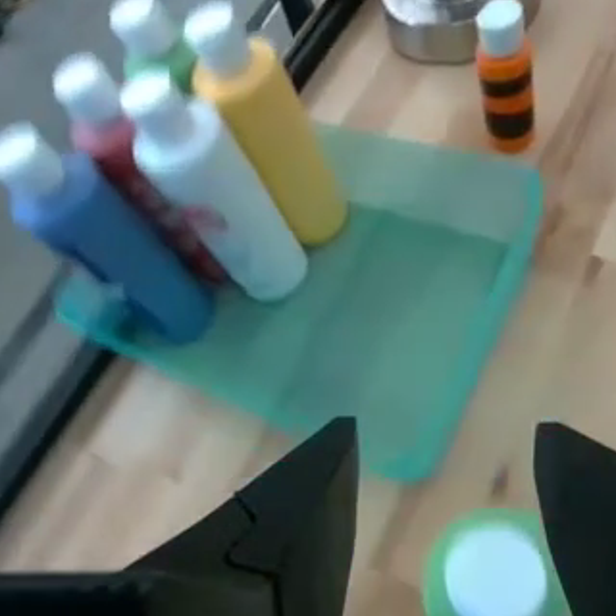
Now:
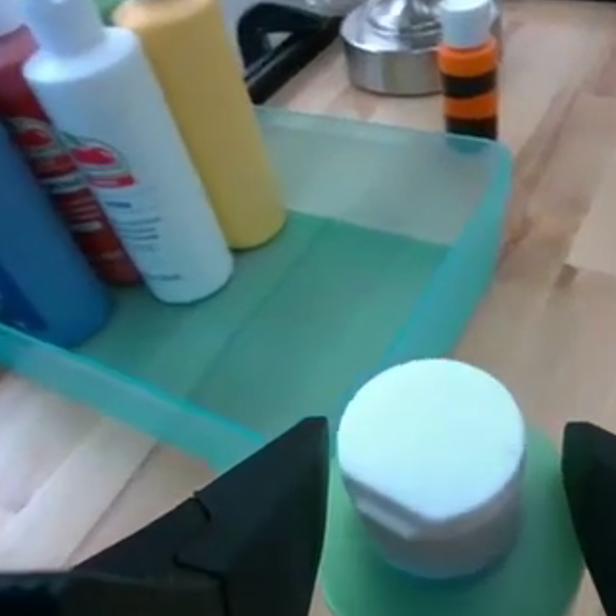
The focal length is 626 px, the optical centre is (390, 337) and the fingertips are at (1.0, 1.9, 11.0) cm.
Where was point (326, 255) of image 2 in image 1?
[385, 248]
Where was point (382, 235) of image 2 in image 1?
[432, 228]
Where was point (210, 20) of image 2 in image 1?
[277, 84]
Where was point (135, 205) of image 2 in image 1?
[230, 242]
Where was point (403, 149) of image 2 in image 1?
[446, 157]
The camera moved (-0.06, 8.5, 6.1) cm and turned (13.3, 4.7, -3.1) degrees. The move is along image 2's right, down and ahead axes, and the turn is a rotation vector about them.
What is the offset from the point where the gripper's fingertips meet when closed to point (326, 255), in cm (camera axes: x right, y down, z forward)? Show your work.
Match in image 1: (385, 248)
Lens distortion: small
With the camera's turn undone = (385, 248) rotated by (-13.3, -4.7, 3.1) degrees = (334, 392)
Shift in y = 392 − 255 = 137 px
Pixels from centre = 392 − 337 = 55 px
Depth = (focal length × move down − pixels from centre × move ahead) ÷ shift = (626 × 8.5 − 55 × 6.1) ÷ 137 = (5321 − 335.5) ÷ 137 = 4985.5 ÷ 137 = 36.4 cm
Right of the camera = (x − centre x) × depth ÷ focal length = (326 − 390) × 36.4 ÷ 626 = -3.7 cm
Down from the camera = (y − centre y) × depth ÷ focal length = (255 − 337) × 36.4 ÷ 626 = -4.8 cm
Offset = (right, down, depth) − fingertips = (-3.7, -4.8, 36.4) − (1.0, 1.9, 11.0) = (-4.7, -6.7, 25.4) cm
Between the fingers? no
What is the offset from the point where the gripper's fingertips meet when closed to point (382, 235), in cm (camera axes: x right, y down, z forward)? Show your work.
Match in image 1: (432, 228)
Lens distortion: small
With the camera's turn undone = (432, 228) rotated by (-13.3, -4.7, 3.1) degrees = (382, 376)
Shift in y = 376 − 235 = 141 px
Pixels from centre = 376 − 337 = 39 px
Depth = (focal length × move down − pixels from centre × move ahead) ÷ shift = (626 × 8.5 − 39 × 6.1) ÷ 141 = (5321 − 237.9) ÷ 141 = 5083.1 ÷ 141 = 36.1 cm
Right of the camera = (x − centre x) × depth ÷ focal length = (382 − 390) × 36.1 ÷ 626 = -0.5 cm
Down from the camera = (y − centre y) × depth ÷ focal length = (235 − 337) × 36.1 ÷ 626 = -5.9 cm
Offset = (right, down, depth) − fingertips = (-0.5, -5.9, 36.1) − (1.0, 1.9, 11.0) = (-1.5, -7.8, 25.1) cm
Between the fingers? no
